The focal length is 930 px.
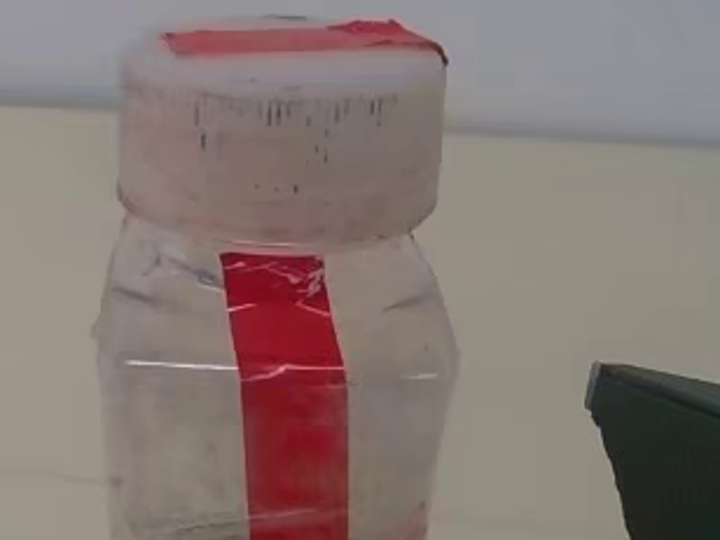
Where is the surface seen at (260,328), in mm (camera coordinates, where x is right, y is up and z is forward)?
(-10, -6, 91)

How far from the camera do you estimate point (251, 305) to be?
0.091m

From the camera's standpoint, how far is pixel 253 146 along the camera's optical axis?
85 millimetres

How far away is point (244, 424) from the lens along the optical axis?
95mm

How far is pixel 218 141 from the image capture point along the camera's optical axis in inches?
3.32

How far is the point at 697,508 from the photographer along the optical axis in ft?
0.282

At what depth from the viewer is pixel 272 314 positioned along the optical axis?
3.61 inches

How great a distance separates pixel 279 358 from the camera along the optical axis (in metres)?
0.092

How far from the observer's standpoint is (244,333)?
0.299 feet

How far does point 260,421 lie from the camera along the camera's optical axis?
0.095m
